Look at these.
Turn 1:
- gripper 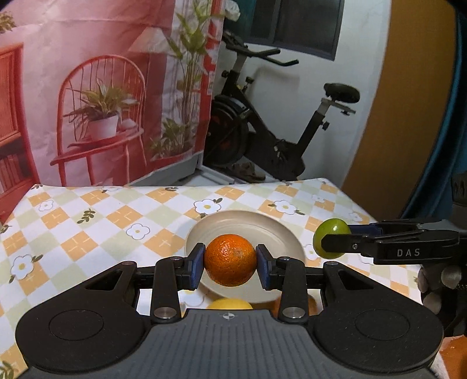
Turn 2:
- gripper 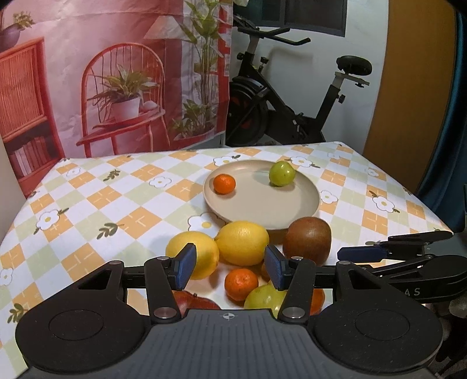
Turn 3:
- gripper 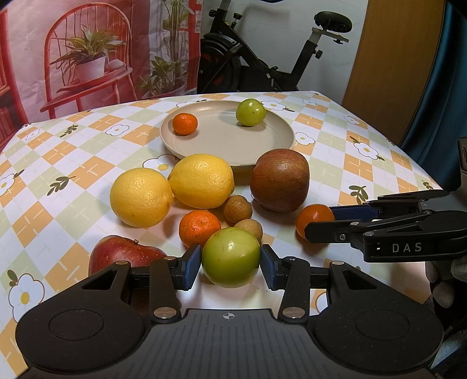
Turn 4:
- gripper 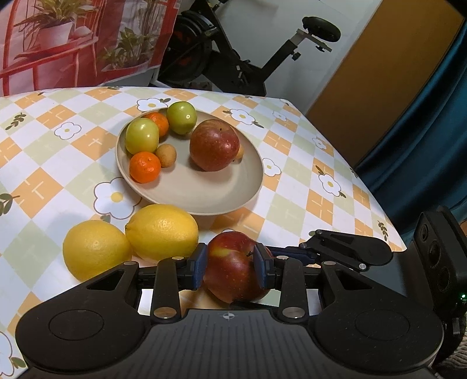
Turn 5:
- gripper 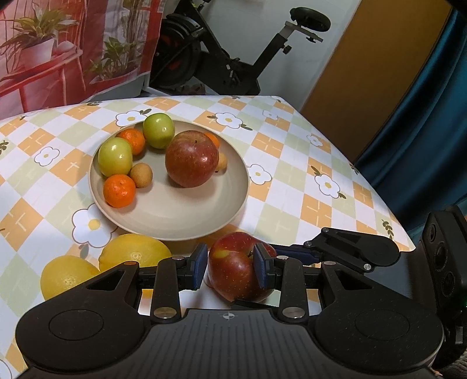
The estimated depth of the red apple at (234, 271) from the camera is 160 millimetres.
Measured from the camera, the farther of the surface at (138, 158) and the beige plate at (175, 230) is the surface at (138, 158).
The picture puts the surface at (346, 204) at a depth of 349 millimetres.
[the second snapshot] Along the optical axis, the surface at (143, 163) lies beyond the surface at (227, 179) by 105 millimetres.
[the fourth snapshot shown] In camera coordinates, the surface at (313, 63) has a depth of 1104 millimetres.
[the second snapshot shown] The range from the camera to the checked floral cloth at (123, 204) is 350 millimetres.
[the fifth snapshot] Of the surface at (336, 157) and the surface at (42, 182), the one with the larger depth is the surface at (336, 157).
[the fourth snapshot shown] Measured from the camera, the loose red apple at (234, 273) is 160 millimetres away.
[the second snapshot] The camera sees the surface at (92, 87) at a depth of 615 millimetres.
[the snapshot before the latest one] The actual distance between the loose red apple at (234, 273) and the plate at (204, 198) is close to 120 millimetres.
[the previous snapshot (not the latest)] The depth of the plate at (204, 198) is 261 millimetres.
